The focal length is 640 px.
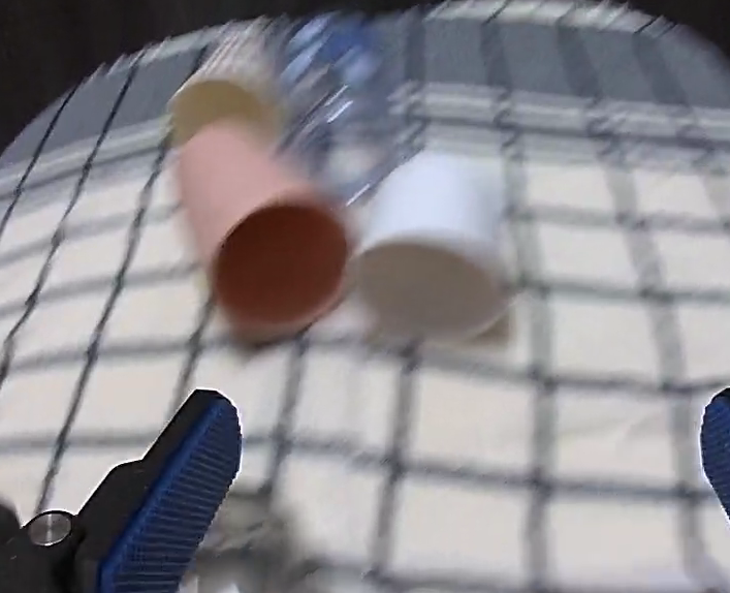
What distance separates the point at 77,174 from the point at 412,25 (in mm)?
287

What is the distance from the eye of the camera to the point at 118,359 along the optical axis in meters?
0.306

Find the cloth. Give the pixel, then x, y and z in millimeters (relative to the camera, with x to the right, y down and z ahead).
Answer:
(616,443), at (98, 61, 235)

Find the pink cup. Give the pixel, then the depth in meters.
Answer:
[265,237], 0.299 meters

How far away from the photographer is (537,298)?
11.37 inches

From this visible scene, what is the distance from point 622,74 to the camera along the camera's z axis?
1.303 feet

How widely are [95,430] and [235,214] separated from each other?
0.126 meters

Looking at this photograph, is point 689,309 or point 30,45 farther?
point 30,45

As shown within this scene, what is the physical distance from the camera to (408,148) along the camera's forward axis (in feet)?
1.242

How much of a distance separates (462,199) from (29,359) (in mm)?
244

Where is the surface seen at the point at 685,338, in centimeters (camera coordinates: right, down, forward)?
(14.1, 2.1, 25.8)

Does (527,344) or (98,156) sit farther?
(98,156)

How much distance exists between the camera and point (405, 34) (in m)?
0.472

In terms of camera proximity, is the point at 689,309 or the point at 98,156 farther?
the point at 98,156

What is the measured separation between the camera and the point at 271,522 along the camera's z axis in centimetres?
23.8

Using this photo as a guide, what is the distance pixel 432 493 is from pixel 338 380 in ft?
0.222

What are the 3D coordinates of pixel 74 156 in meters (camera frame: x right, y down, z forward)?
(-0.222, -0.097, 0.437)

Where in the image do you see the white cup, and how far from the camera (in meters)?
(431, 247), 0.242 meters

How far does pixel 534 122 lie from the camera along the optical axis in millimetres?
376

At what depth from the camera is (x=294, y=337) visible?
0.298 metres
